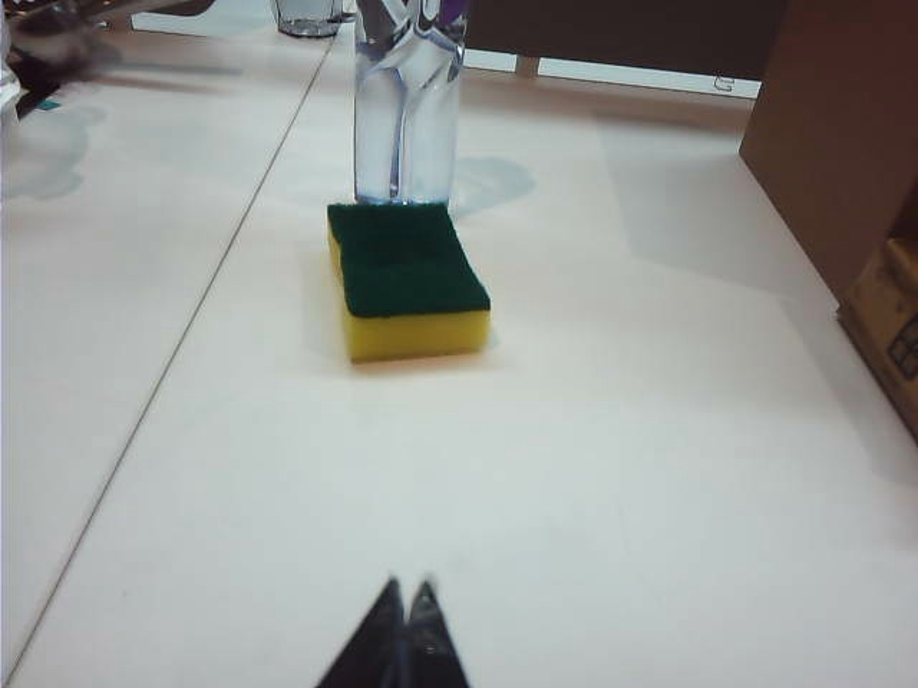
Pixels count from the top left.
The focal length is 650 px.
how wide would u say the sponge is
Just about 0.066 metres.
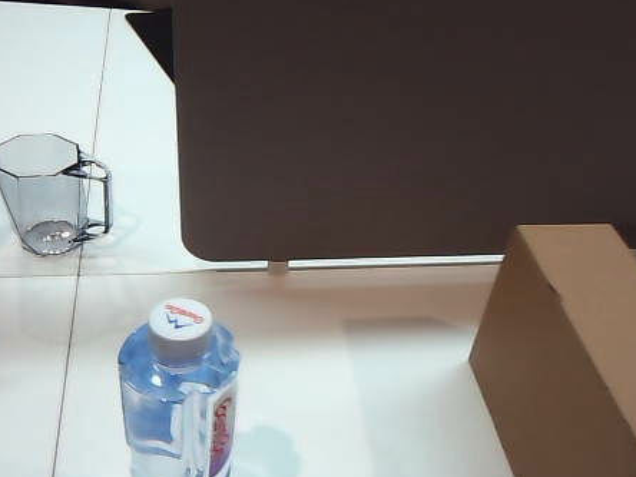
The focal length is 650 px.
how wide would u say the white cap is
Just about 0.028 metres.
